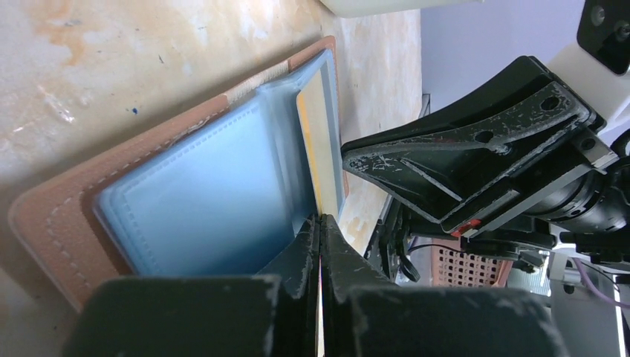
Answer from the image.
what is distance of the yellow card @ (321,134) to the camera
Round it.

about 16cm

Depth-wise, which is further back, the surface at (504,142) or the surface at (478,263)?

the surface at (478,263)

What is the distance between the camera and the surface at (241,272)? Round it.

about 8cm

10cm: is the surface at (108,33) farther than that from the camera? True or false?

false

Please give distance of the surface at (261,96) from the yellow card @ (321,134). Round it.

about 5cm

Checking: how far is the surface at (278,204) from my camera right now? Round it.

about 13cm

